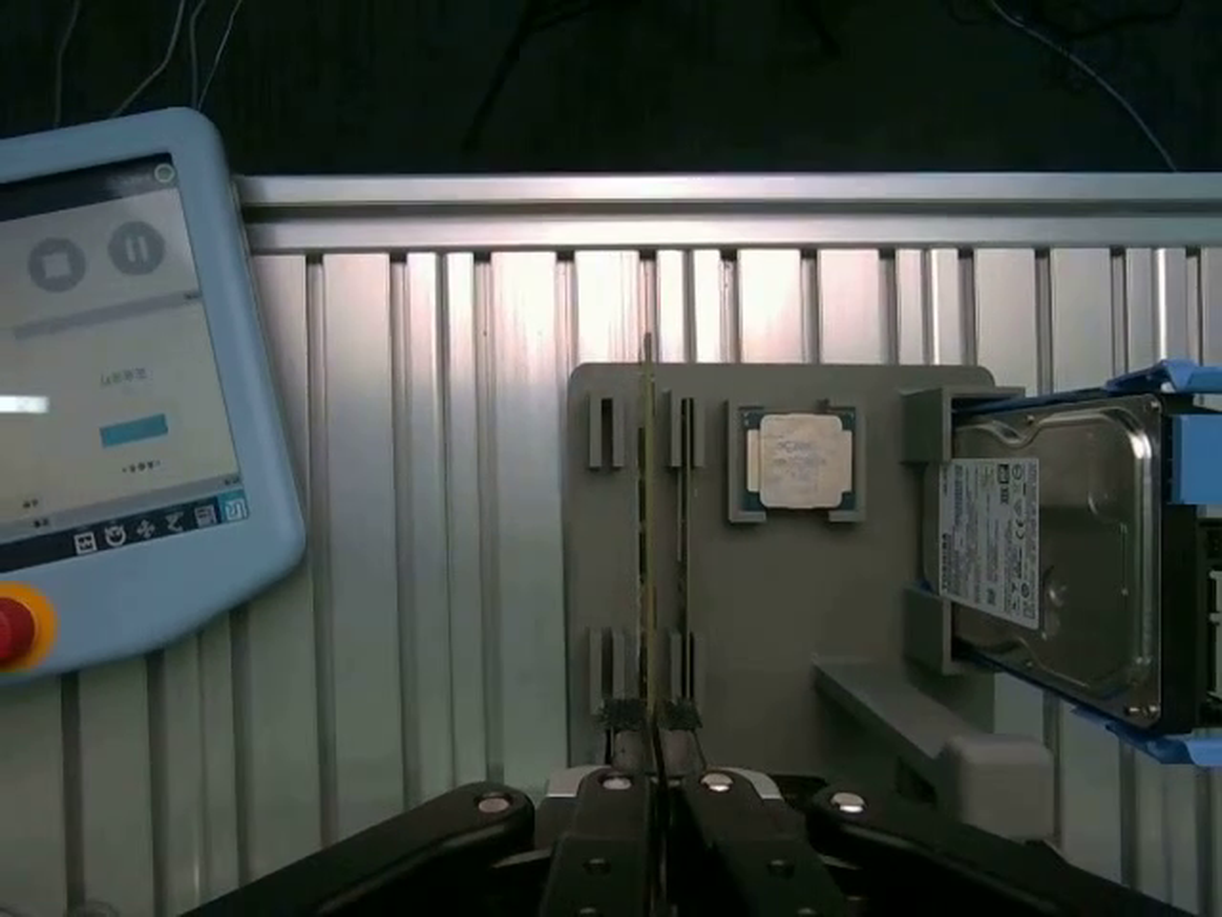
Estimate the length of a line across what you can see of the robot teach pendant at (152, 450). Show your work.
Physical size ~ 23.2 cm
Edge pixels: (152, 113), (152, 650)
Size in pixels = 650 - 113 = 537 px
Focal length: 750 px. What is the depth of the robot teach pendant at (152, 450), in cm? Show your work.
Depth = focal length * physical size / size in pixels = 750 * 23.2 / 537 = 32.4 cm
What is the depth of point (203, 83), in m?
1.183
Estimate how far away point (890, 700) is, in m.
0.305
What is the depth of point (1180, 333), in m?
0.377
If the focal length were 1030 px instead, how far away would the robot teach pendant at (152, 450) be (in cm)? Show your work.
Depth = focal length * physical size / size in pixels = 1030 * 23.2 / 537 = 44.5 cm
